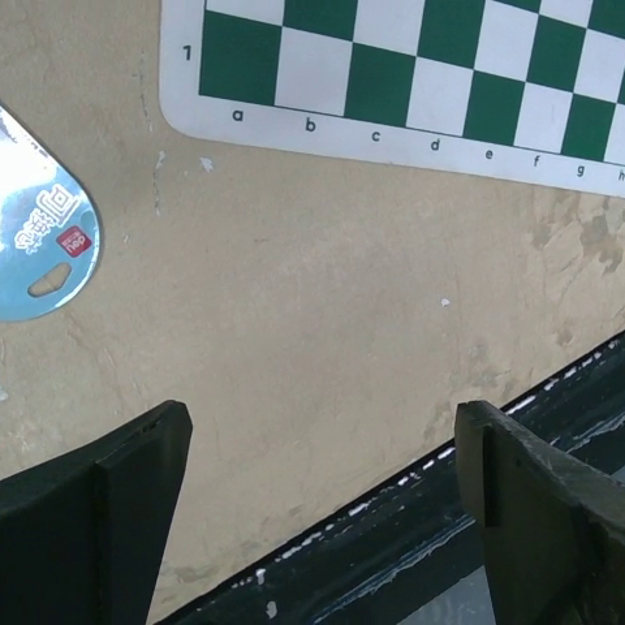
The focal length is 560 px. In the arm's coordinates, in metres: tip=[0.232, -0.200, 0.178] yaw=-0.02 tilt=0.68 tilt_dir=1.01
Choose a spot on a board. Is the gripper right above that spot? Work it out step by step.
Board: at (513, 90)
Where the gripper would land: (222, 288)
Offset right in the image ≈ 0.174 m
Offset up in the image ≈ 0.106 m
Image right, in the arm's axes = (cos(yaw), sin(yaw)) = (cos(-0.02), sin(-0.02)) = (1.000, -0.020)
Image up, in the arm's axes = (-sin(yaw), cos(yaw)) = (0.020, 1.000)
Move = offset right × image right + offset up × image up = 0.174 × (1.000, -0.020) + 0.106 × (0.020, 1.000) = (0.176, 0.103) m
Goal = tip + move = (0.232, -0.200) + (0.176, 0.103) = (0.408, -0.097) m
Length of the move = √(0.176² + 0.103²) = 0.204 m
Lined up (within 0.02 m)? 0.204 ≥ 0.02, so no
